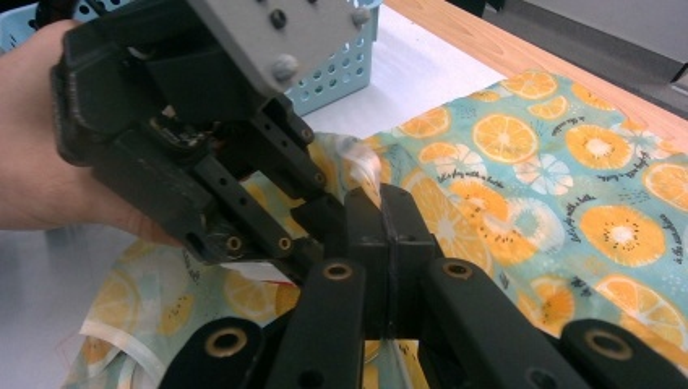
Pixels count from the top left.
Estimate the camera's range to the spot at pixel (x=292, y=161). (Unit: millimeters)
156 mm.
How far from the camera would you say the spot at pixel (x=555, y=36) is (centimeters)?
148.5 cm.
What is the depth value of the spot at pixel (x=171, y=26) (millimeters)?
98 mm.
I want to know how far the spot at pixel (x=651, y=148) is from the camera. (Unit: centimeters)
26.9 cm.
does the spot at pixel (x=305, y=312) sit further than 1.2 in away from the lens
Yes.
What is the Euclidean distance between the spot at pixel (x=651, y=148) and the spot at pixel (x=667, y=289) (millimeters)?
121 mm.
